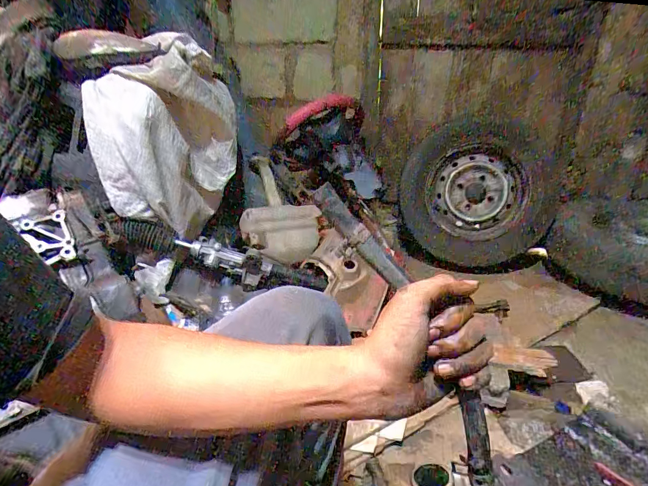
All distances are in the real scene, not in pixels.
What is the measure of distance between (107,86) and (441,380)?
36.98 inches

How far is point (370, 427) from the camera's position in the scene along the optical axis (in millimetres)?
774

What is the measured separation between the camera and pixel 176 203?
99.5 centimetres

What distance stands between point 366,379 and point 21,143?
3.293 ft

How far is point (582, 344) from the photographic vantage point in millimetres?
1045

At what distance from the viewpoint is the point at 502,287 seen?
115.1 cm

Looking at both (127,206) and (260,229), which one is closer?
(127,206)

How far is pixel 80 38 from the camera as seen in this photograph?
0.822 m

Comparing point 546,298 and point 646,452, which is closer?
point 646,452

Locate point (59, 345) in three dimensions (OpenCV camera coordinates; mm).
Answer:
(-199, 77, 275)

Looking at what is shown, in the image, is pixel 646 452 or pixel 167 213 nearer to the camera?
pixel 646 452

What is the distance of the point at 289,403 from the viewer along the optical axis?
28.2 centimetres

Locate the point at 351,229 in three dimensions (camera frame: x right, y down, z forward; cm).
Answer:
(8.7, -4.3, 114.4)

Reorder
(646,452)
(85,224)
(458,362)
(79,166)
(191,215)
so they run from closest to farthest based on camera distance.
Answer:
1. (458,362)
2. (646,452)
3. (85,224)
4. (79,166)
5. (191,215)

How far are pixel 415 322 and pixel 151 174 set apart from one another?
854 millimetres

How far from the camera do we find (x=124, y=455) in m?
0.324

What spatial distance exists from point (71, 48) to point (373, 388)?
3.242 ft

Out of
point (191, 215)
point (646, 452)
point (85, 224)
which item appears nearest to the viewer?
point (646, 452)

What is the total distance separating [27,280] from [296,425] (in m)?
0.270

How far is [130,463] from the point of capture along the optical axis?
32.3cm

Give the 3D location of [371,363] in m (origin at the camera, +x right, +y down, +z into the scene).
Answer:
(0.035, 0.087, 0.264)

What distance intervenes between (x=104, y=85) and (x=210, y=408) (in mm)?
849

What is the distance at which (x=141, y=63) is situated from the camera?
81.7 cm
